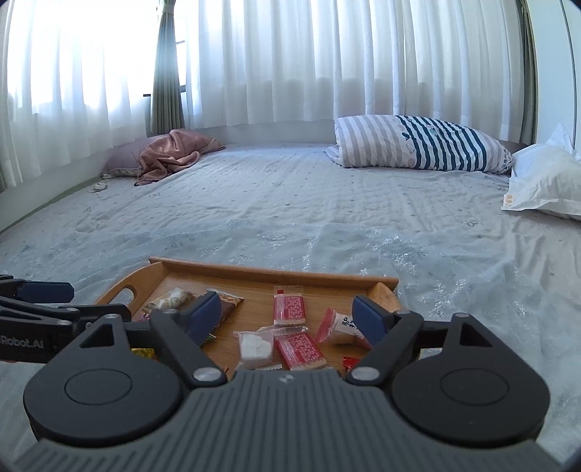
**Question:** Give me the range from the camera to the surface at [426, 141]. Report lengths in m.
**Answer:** It's about 1.011 m away.

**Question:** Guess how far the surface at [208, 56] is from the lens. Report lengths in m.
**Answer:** The depth is 1.379 m.

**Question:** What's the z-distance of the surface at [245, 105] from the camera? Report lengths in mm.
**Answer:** Close to 1504 mm.

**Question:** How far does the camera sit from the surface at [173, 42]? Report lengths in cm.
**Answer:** It's about 126.3 cm away.

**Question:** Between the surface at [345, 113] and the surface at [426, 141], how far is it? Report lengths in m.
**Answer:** Roughly 0.553 m in a straight line.

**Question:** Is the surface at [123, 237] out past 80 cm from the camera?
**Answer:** no

